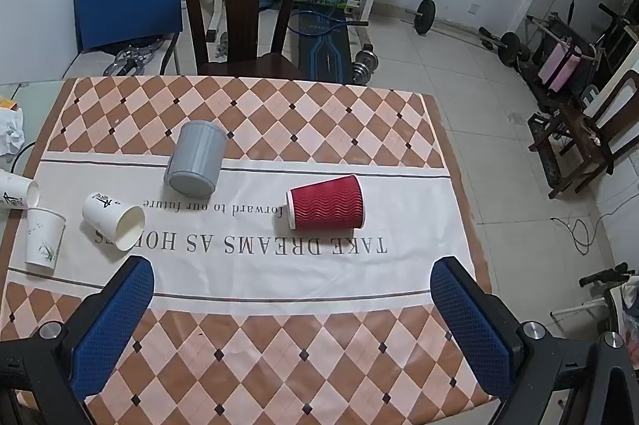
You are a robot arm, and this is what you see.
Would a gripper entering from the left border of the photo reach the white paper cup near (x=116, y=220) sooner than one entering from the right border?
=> yes
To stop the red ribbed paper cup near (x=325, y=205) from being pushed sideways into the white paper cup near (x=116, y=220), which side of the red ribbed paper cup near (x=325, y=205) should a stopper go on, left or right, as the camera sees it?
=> left
